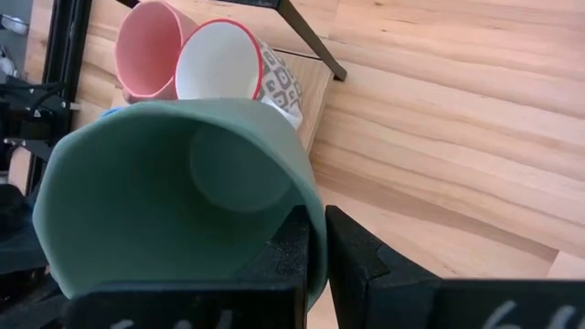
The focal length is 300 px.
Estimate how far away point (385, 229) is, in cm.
32.8
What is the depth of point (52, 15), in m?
0.526
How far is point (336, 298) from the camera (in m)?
0.087
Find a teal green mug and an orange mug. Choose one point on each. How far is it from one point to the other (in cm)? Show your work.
Teal green mug: pixel (177, 179), depth ≈ 15.3 cm
Orange mug: pixel (157, 27), depth ≈ 29.1 cm
Gap across the image ≈ 16.2 cm
Depth gap = 29.1 - 15.3 = 13.8 cm
Distance = √(gap across the image² + depth gap²) = √(16.2² + 13.8²) = 21.3 cm
